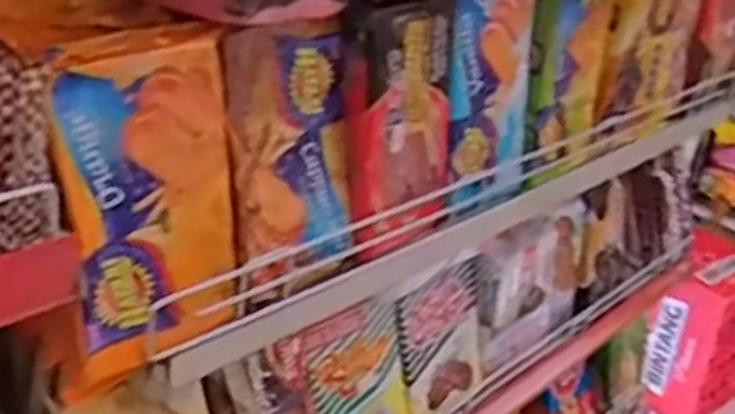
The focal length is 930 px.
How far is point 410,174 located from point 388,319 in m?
0.16

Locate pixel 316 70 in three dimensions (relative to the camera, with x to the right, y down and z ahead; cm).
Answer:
(-3.4, -9.3, 63.5)

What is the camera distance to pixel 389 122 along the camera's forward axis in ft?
2.21

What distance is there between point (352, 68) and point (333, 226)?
0.12 meters

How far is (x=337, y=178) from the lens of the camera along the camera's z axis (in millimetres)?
678

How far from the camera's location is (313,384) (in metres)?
0.76

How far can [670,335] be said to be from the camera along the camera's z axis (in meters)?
2.17

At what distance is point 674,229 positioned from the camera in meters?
1.21

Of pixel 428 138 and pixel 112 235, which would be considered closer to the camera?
pixel 112 235

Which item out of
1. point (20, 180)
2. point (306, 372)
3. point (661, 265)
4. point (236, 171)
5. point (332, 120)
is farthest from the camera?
point (661, 265)

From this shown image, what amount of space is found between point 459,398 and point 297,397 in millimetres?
234

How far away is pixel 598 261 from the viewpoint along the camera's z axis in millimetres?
1065

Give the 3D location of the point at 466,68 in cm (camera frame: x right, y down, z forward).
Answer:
(7.9, -10.9, 73.3)

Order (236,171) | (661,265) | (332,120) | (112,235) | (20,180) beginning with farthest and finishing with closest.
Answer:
(661,265) → (332,120) → (236,171) → (112,235) → (20,180)

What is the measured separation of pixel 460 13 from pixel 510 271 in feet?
0.98

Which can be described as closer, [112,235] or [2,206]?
[2,206]

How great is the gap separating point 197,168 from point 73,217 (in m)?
0.08

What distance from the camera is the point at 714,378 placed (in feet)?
7.24

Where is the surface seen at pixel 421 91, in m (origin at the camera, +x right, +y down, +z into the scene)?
(0.041, -0.085, 0.691)

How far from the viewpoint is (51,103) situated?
48.8 centimetres

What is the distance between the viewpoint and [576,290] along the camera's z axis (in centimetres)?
106.0

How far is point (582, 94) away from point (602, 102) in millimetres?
41
